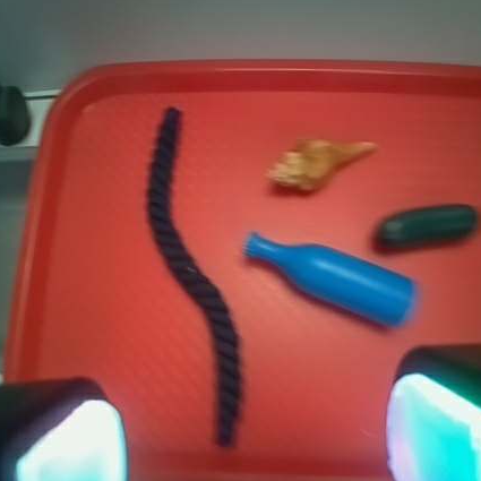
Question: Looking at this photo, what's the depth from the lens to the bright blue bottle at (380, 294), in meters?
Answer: 0.228m, roughly.

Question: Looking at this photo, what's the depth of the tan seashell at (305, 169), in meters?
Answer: 0.245m, roughly.

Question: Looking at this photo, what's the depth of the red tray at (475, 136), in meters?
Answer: 0.277m, roughly.

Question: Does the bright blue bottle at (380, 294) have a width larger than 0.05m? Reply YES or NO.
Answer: NO

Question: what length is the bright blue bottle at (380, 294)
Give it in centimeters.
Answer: Around 11.0cm, longest side.

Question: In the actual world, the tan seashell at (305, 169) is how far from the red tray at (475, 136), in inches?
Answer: About 5.7in apart.

